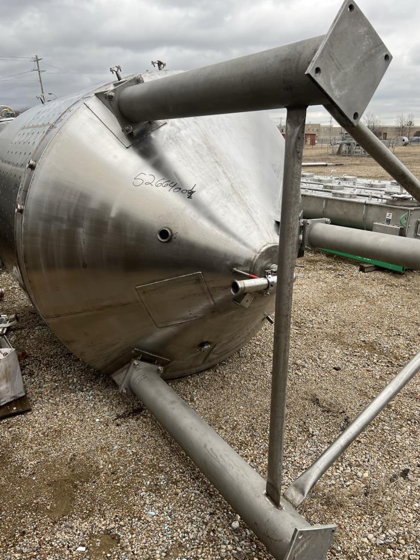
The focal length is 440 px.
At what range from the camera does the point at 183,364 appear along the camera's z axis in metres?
3.43

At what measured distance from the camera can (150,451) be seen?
311 cm

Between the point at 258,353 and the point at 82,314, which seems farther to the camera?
the point at 258,353

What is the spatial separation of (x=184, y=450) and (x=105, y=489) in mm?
593

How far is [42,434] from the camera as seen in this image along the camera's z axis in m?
3.31

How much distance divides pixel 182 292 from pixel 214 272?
0.26 metres

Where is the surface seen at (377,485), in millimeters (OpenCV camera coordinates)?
(1087, 1333, 2854)

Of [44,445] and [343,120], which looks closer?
[343,120]

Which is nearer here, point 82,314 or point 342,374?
point 82,314

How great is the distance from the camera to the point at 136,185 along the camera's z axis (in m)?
2.65

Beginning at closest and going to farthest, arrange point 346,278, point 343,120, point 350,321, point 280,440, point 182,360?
point 343,120 < point 280,440 < point 182,360 < point 350,321 < point 346,278

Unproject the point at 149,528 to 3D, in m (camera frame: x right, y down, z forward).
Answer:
(-0.34, 1.41, 2.52)

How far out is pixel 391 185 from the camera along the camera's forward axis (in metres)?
9.83

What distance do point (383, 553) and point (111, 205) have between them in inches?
97.5

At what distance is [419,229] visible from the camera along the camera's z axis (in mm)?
7301

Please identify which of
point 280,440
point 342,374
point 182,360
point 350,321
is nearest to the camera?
point 280,440

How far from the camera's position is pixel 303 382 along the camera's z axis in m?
4.03

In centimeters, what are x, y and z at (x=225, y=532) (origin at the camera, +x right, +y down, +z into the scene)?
(9, 143, 249)

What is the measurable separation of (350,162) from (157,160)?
1162 inches

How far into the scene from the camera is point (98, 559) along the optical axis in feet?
7.68

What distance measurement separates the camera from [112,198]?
2.65m

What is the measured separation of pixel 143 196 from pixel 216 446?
1.52 meters

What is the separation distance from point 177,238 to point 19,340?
9.98ft
